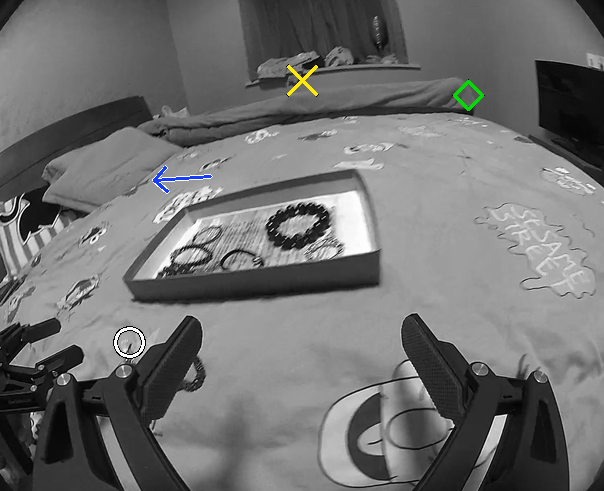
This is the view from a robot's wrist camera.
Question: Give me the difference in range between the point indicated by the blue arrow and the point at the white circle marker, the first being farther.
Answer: 54.1 cm

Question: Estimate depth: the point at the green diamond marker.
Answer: 82.1 cm

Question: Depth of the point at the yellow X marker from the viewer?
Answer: 189.6 cm

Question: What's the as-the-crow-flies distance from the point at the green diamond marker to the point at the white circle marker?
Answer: 141.5 cm

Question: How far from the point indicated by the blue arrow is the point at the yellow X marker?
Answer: 179.4 cm

